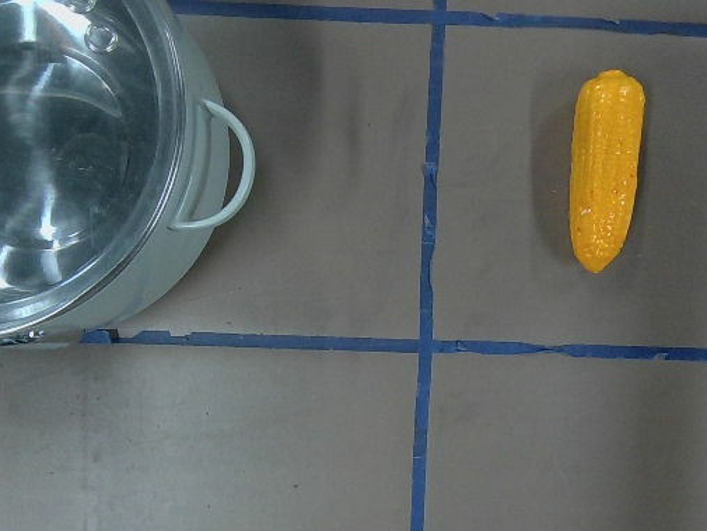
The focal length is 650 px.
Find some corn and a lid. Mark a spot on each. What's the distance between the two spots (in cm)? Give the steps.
Corn: pixel (611, 98), depth ≈ 43.5 cm
Lid: pixel (46, 112), depth ≈ 38.8 cm
Difference in the image plane ≈ 35.8 cm
Depth difference = 43.5 − 38.8 = 4.7 cm
Distance = √(difference in the image plane² + depth difference²) = √(35.8² + 4.7²) = 36.1 cm
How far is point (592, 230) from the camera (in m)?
0.448
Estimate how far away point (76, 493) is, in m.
0.486
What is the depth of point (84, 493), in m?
0.486
